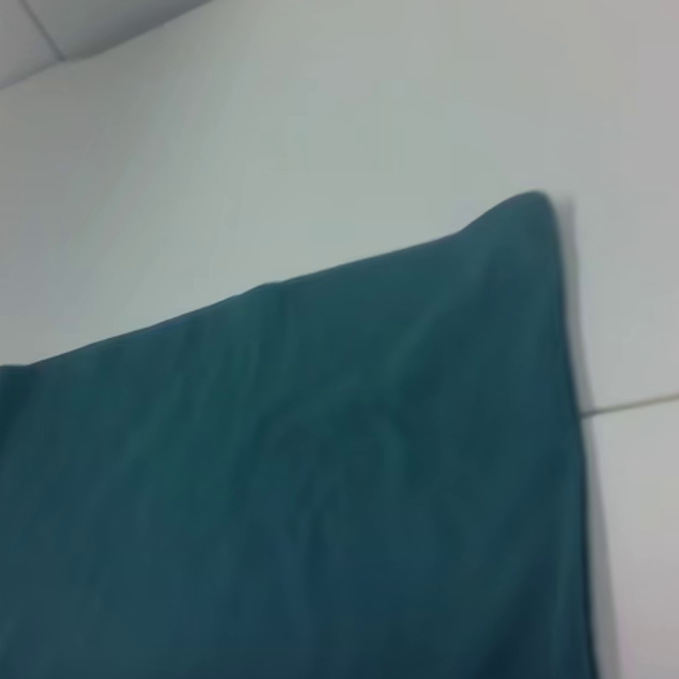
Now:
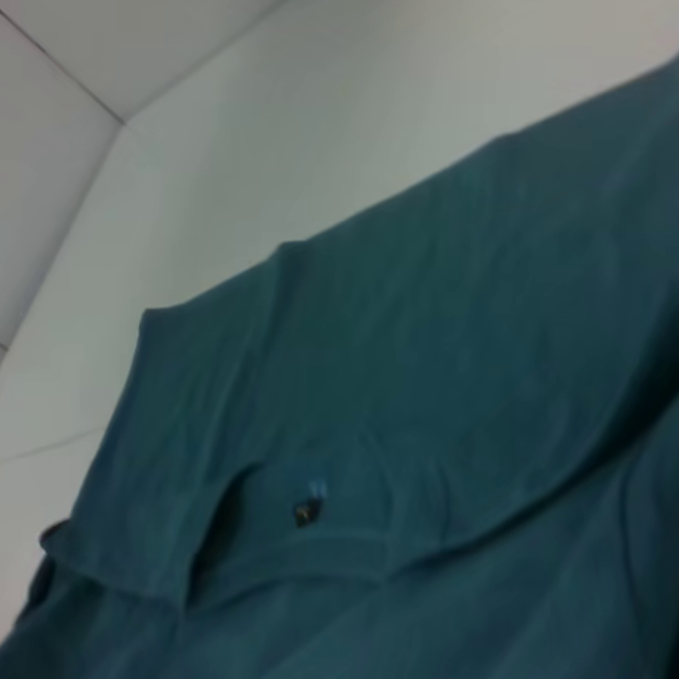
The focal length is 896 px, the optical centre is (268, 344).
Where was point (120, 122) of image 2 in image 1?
out of view
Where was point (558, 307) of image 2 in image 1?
[340, 507]
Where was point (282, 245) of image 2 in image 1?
[1, 367]
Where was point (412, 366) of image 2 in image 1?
[159, 558]
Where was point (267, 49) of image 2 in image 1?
[0, 126]
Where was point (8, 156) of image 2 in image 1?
out of view
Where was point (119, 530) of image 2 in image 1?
out of view
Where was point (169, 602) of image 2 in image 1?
out of view
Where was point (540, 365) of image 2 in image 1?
[320, 582]
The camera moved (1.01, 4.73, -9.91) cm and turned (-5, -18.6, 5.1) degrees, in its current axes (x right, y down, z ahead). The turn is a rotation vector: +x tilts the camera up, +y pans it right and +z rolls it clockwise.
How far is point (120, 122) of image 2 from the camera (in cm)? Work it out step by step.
Match in image 1: out of view, so can't triangulate
Estimated depth ≈ 132.8 cm
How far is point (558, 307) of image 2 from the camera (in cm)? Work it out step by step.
Match in image 1: (340, 507)
Lens distortion: small
Corrected for the turn = (340, 507) rotated by (5, 18.6, -5.1) degrees = (661, 416)
Parallax in y = 416 - 307 = 109 px
Pixels from centre = 416 - 344 = 72 px
Depth = (focal length · move down - pixels from centre · move ahead) / parallax = (896 · 4.73 - 72 · (-9.91)) / 109 = (4238.08 - (-713.52)) / 109 = 4951.6 / 109 = 45.4 cm
